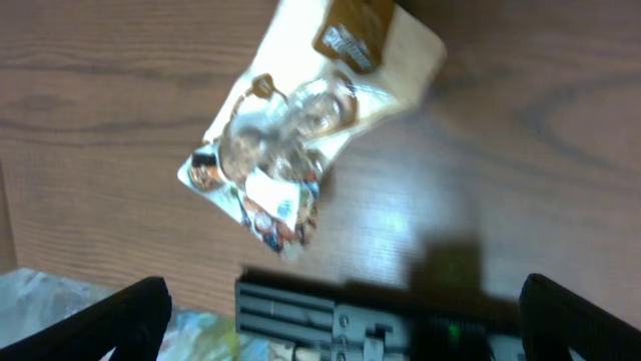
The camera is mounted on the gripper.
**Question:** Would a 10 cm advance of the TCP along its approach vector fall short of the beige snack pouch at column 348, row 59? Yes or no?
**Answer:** Yes.

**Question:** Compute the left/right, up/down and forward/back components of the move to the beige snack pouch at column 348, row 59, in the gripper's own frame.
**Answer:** Right 0.019 m, up 0.047 m, forward 0.188 m.

